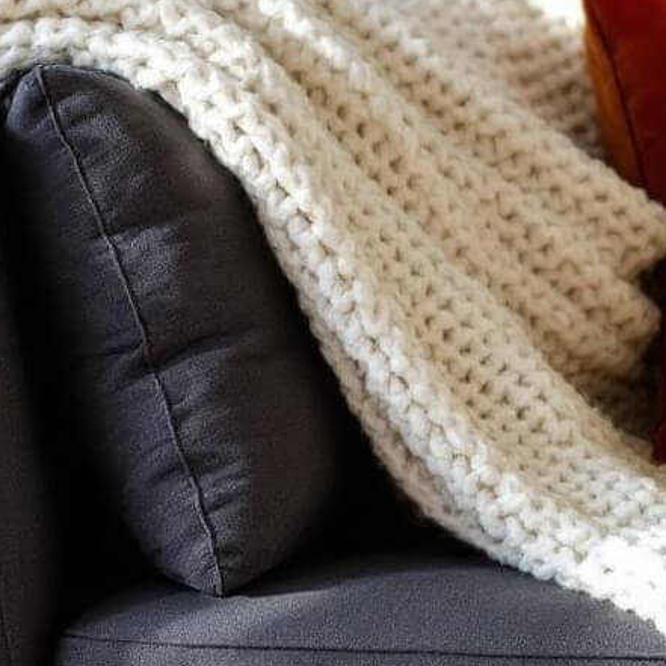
Along the camera's viewing axis, the dark gray throw pillow at x=171, y=331 is 295 cm out.
